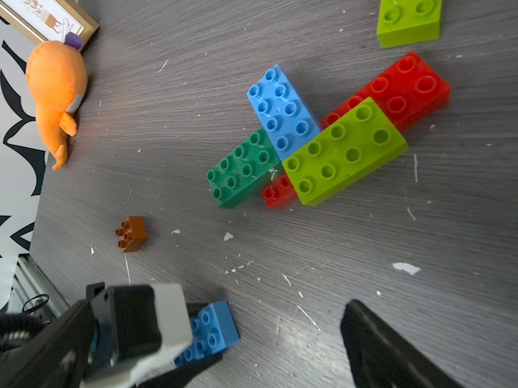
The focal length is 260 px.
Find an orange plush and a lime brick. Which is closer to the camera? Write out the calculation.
Orange plush: pixel (56, 75), depth: about 47.6 cm
Lime brick: pixel (361, 141), depth: about 14.7 cm
Comparison: 14.7 < 47.6
Answer: lime brick
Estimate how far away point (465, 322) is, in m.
0.135
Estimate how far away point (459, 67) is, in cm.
15.3
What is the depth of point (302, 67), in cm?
22.1
